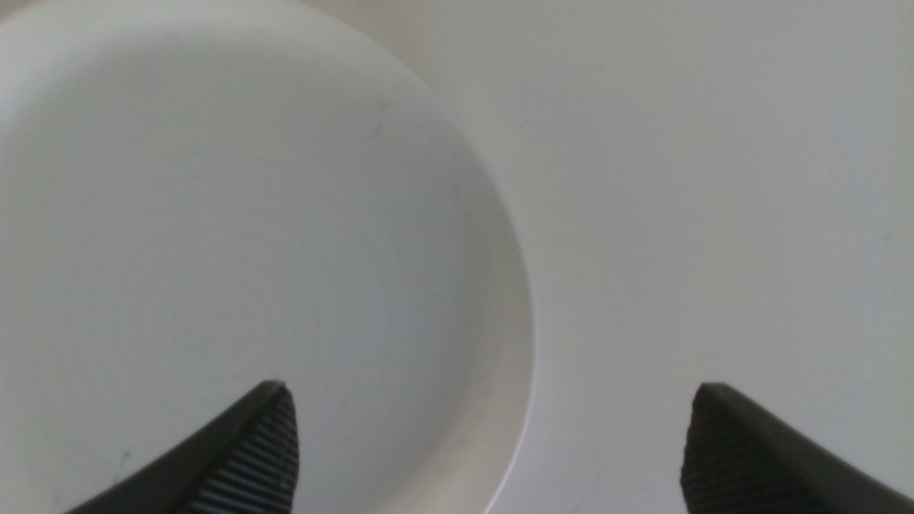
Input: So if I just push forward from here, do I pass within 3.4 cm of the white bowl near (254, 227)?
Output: no
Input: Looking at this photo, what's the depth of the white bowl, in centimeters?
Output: 18.6 cm
